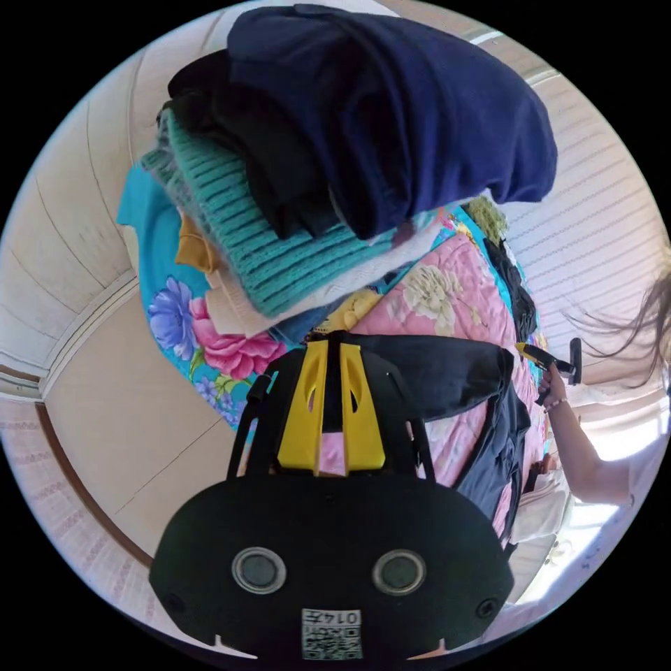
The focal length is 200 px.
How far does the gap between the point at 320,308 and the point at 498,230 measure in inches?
62.36

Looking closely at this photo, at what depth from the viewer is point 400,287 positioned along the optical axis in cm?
43.8

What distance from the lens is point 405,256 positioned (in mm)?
309

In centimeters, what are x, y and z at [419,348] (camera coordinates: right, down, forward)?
(17.3, 1.2, 40.0)

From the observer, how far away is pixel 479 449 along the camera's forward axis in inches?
17.14

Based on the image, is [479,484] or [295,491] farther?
[479,484]

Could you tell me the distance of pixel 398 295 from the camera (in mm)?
424

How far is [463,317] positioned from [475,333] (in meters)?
0.077

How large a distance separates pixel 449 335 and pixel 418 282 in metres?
0.169

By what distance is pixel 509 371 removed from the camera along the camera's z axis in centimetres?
57.0

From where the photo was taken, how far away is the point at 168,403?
74.8 centimetres

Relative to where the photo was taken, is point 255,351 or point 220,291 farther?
point 255,351

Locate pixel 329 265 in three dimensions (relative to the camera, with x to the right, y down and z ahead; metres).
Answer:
(-0.008, -0.064, 0.156)

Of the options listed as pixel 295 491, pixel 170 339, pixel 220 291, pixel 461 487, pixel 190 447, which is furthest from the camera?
pixel 190 447

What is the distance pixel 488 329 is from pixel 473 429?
38.6 centimetres

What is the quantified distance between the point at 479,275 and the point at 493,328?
0.237 meters

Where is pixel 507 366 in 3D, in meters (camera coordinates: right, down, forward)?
(0.635, 0.090, 0.576)

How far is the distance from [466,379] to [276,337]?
49.1 centimetres

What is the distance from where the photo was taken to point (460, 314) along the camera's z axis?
546mm

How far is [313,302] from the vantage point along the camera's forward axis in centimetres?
24.4

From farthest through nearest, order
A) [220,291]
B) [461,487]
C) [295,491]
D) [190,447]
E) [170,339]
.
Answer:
1. [190,447]
2. [461,487]
3. [170,339]
4. [220,291]
5. [295,491]

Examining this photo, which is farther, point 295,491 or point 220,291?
point 220,291

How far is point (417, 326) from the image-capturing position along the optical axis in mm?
424
